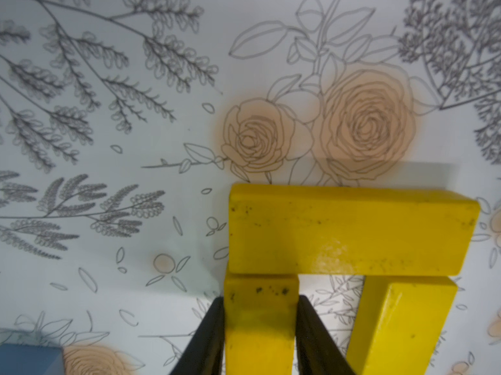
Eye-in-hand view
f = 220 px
gripper-frame offset to the light blue block at (14, 360)? Reply in plain English. Answer: 0.111 meters to the left, 0.024 meters down and 0.008 meters back to reach the light blue block at (14, 360).
Compute the distance from the fingertips to the long yellow block at (261, 299). Tell me briefly. Answer: 0.013 meters.
